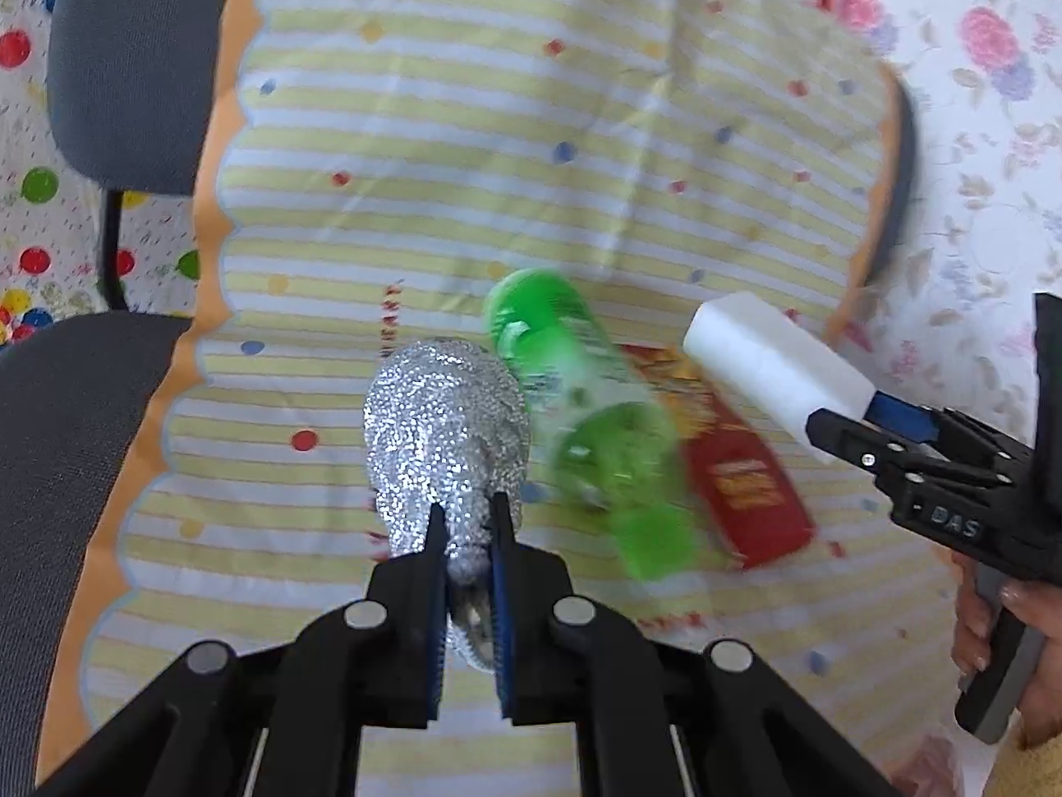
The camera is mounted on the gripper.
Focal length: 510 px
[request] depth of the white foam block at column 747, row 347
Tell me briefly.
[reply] Somewhere near 22.0 cm.
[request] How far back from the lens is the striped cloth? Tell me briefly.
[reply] Depth: 26.5 cm.
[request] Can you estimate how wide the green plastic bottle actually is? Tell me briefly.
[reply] roughly 5.9 cm
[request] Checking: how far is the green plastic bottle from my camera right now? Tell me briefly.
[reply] Approximately 21.7 cm.
